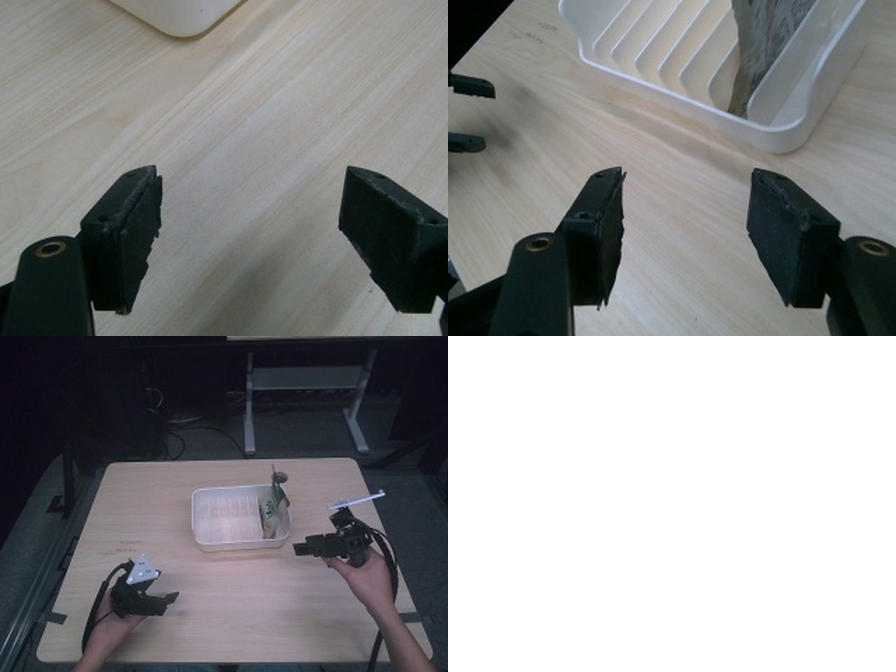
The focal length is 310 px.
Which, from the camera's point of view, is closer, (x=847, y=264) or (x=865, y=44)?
(x=847, y=264)

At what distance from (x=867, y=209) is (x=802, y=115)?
0.255 ft

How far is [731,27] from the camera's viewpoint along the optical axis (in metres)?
0.234

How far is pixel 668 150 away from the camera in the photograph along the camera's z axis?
272 mm

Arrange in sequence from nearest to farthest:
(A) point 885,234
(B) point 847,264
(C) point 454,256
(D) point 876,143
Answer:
(B) point 847,264, (A) point 885,234, (D) point 876,143, (C) point 454,256

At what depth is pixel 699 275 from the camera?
0.219 meters

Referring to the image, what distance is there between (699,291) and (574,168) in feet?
0.559

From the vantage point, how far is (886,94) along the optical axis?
226 mm

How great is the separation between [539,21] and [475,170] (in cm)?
24.3

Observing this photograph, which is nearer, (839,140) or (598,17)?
(839,140)

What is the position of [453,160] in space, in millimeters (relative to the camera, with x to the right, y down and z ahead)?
(-290, -10, 385)

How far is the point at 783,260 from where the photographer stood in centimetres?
7.9

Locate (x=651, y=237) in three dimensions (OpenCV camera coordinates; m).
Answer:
(-0.017, 0.056, 0.244)

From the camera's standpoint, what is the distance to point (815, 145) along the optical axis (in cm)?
22.9

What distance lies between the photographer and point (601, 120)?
315 mm

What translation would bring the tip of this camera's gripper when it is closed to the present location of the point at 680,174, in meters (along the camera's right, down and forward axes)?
(0.004, -0.001, 0.145)

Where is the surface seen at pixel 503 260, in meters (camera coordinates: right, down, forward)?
(-0.165, 0.091, 0.287)

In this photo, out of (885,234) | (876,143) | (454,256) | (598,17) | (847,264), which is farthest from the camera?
(454,256)

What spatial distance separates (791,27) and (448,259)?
149.3cm

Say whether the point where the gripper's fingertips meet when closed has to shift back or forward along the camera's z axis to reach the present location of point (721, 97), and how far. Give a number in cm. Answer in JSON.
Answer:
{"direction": "forward", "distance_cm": 10.8}

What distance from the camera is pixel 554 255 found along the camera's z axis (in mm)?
63

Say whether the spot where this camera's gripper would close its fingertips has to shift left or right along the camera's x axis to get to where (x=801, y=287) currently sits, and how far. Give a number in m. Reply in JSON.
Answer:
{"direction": "right", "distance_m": 0.028}

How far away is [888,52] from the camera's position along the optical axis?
239 millimetres

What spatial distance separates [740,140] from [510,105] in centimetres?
30.4

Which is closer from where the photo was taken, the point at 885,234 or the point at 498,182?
the point at 885,234

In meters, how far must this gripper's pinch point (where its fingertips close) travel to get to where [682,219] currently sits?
0.133
